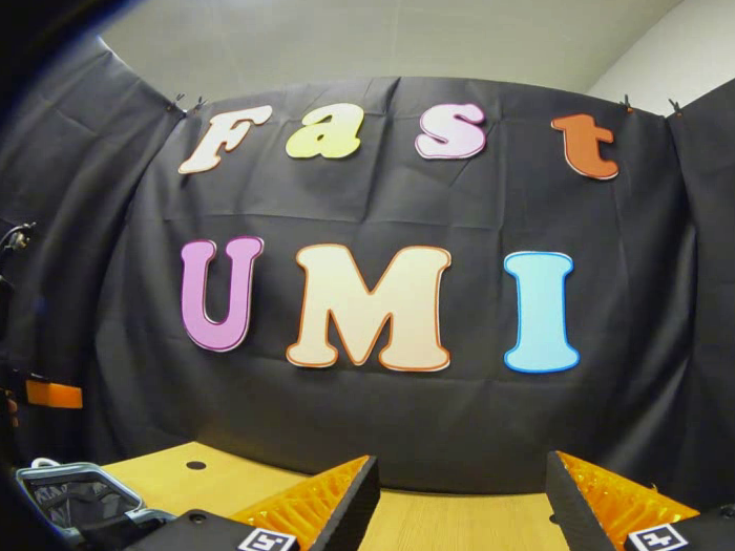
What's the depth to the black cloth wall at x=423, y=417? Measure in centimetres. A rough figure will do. 63 cm
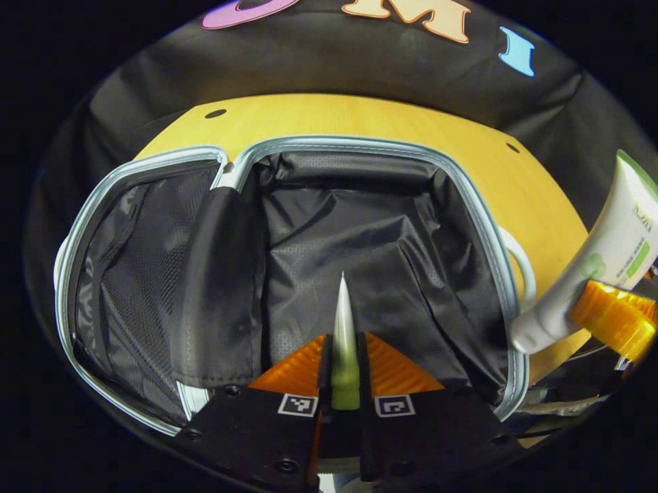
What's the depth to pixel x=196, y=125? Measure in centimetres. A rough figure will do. 35 cm
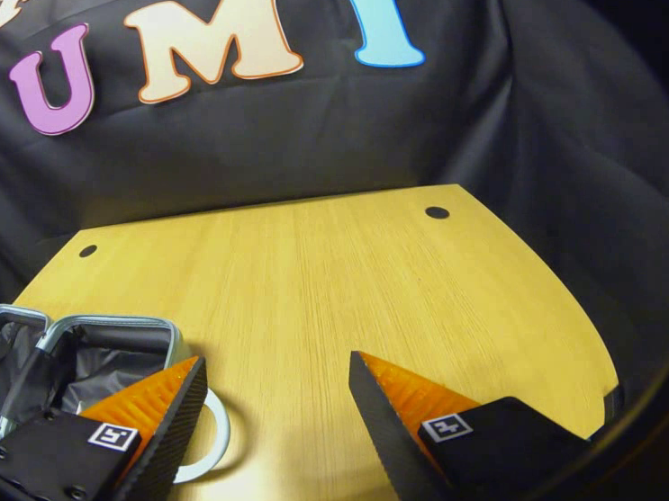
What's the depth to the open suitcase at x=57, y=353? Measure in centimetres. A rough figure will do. 25 cm
